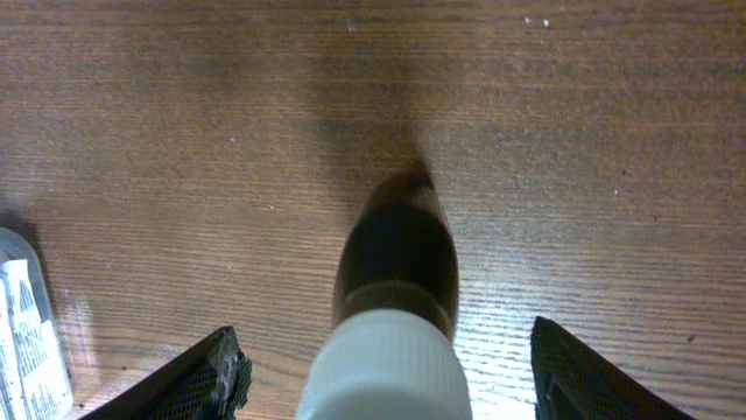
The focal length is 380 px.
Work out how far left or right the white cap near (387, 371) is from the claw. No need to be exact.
Right 3 mm
